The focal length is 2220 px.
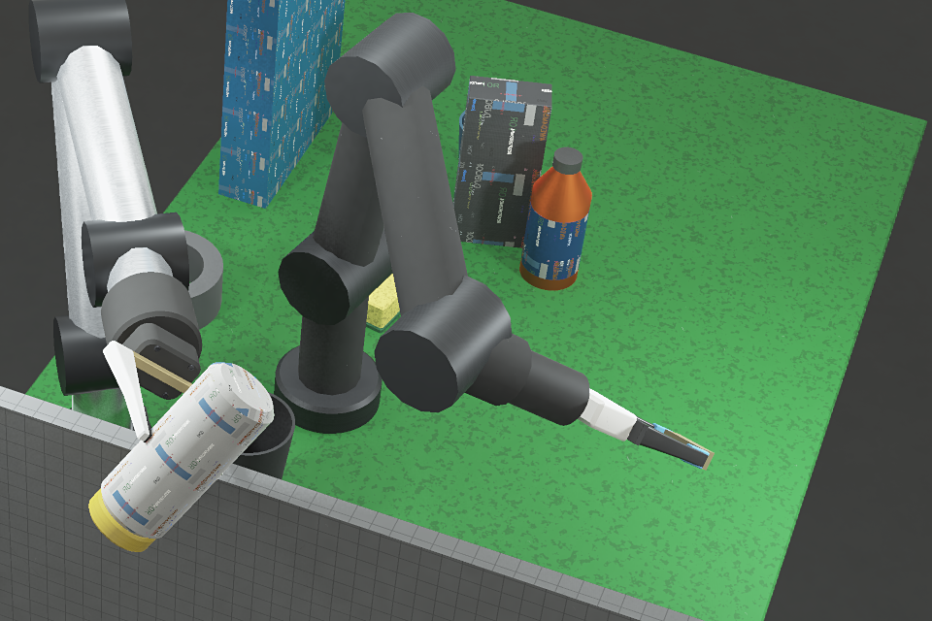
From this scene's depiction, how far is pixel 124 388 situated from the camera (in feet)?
5.477

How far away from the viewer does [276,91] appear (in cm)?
231.9

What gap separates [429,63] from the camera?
1.902 metres

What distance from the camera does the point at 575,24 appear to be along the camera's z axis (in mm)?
2751

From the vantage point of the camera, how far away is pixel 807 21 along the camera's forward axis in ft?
13.920

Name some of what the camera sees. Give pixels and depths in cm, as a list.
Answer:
- bottle (556, 223): 230.2 cm

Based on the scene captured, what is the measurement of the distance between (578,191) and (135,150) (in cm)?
57.6

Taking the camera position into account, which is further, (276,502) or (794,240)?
(794,240)

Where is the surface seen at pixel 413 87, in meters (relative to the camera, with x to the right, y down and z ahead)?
(-0.045, -0.189, 1.882)

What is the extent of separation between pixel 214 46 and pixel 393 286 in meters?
1.782

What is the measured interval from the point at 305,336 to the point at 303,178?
38.0cm

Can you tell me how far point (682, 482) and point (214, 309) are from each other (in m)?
0.506

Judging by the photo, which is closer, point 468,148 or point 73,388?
point 73,388

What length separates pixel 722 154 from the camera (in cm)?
258.0

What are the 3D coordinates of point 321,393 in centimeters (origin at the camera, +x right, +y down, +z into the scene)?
(-14.0, 8.0, 215.3)

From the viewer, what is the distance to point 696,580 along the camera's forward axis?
2.070m

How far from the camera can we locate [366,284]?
6.754ft
